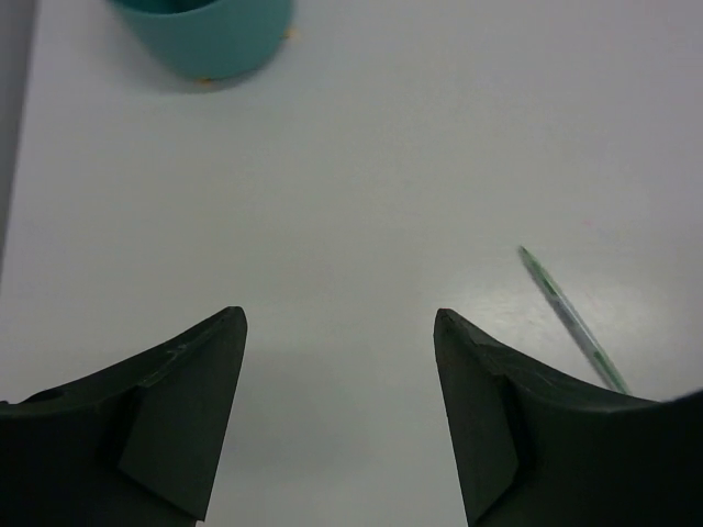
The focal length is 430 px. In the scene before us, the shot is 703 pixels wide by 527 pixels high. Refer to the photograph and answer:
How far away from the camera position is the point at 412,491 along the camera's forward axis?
0.31 meters

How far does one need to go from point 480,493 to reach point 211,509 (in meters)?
0.29

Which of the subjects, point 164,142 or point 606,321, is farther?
point 164,142

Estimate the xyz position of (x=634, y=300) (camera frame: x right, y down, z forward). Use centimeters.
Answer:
(21.5, 2.4, 32.6)

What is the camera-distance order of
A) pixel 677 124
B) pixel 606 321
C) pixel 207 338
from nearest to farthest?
pixel 207 338 < pixel 606 321 < pixel 677 124

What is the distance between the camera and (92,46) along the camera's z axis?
1.338 feet

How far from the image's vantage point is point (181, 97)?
1.278 feet

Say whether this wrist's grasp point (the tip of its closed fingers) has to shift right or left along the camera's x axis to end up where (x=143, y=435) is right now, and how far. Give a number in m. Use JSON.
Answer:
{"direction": "left", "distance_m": 0.034}

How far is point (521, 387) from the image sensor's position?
0.08m

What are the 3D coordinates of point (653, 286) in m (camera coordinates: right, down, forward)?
(0.230, 0.013, 0.327)

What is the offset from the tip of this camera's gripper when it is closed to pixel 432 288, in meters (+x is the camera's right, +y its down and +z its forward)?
(0.067, -0.002, 0.190)

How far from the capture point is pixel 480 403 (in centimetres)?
9.6

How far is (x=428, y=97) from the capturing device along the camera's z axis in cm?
37.2

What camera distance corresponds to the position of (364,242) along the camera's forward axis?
13.80 inches

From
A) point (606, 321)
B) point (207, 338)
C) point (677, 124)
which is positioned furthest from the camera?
point (677, 124)

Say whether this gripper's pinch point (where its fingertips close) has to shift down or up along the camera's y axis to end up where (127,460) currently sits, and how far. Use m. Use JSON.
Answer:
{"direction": "down", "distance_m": 0.017}

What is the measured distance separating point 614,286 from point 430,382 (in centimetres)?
16.2

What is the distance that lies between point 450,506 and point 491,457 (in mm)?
258

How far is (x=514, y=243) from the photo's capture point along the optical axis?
341 mm

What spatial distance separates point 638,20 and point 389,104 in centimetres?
23.1

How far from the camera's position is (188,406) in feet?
0.33

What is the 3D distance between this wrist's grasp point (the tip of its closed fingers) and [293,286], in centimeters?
20.3

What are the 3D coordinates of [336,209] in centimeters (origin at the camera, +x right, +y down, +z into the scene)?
(-1.5, -5.0, 35.8)

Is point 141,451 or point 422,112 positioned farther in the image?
point 422,112

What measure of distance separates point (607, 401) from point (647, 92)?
39.6cm

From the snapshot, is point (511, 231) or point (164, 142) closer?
point (511, 231)

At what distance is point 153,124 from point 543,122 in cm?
34.3
